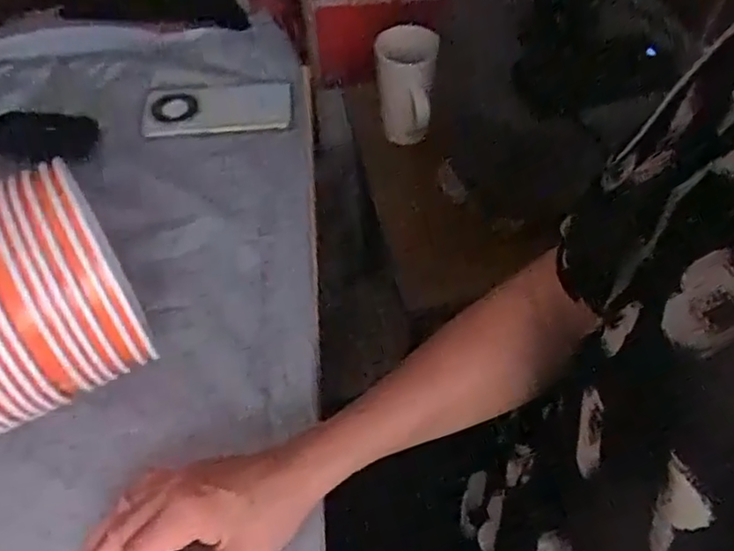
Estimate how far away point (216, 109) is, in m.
0.730
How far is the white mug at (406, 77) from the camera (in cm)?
90.3
